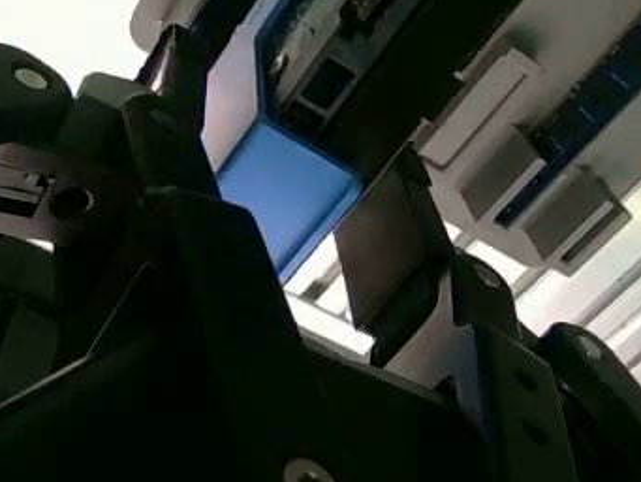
the spot at [134, 275] range from camera: 9.1 cm.
the spot at [484, 204] or the spot at [100, 339] farther away: The spot at [484, 204].
d(the spot at [32, 83], the spot at [547, 164]): 22.7 cm.
which nearer the spot at [21, 360] vs the spot at [547, 164]: The spot at [547, 164].
